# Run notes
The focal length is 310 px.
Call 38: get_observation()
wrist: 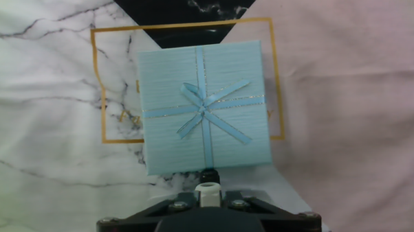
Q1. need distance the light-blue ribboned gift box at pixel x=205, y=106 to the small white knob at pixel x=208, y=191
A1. roughly 0.12m

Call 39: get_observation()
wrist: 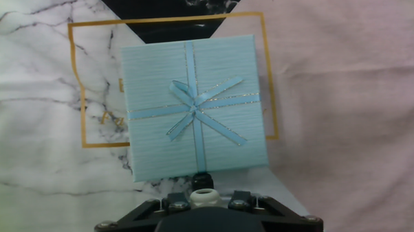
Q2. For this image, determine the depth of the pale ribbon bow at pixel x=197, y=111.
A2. roughly 0.35m

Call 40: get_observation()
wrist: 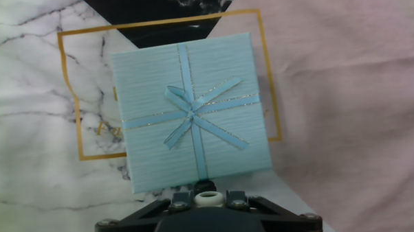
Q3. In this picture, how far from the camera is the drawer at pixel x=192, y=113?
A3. roughly 0.34m

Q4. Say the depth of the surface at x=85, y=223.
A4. roughly 0.40m

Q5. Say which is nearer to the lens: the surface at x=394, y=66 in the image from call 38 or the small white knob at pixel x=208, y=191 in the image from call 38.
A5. the small white knob at pixel x=208, y=191 in the image from call 38

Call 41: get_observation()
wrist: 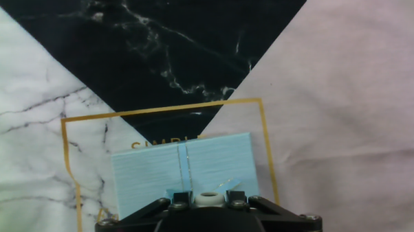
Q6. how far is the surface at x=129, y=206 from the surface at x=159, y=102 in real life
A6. roughly 0.13m

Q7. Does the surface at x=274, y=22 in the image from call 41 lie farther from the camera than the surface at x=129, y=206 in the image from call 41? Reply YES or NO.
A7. YES

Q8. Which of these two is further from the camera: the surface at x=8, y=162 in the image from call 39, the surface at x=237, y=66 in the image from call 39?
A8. the surface at x=8, y=162 in the image from call 39

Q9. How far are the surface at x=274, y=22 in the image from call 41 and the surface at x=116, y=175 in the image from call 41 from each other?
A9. roughly 0.27m

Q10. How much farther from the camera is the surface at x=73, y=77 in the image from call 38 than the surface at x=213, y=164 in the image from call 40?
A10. 0.10m

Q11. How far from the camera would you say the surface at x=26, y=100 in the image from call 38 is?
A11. roughly 0.45m

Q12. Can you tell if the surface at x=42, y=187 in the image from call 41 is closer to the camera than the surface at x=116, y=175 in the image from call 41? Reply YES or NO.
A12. NO

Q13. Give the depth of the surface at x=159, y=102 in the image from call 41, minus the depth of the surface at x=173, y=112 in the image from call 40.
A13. 0.06m

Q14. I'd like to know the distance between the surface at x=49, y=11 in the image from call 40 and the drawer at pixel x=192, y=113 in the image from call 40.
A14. roughly 0.23m

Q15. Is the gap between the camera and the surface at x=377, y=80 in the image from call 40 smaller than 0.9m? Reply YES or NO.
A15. YES

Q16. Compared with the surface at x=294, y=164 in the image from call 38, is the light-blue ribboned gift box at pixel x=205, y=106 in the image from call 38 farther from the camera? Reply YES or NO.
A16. NO

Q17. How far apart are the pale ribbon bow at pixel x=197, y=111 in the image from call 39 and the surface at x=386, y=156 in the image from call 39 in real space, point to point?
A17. roughly 0.28m

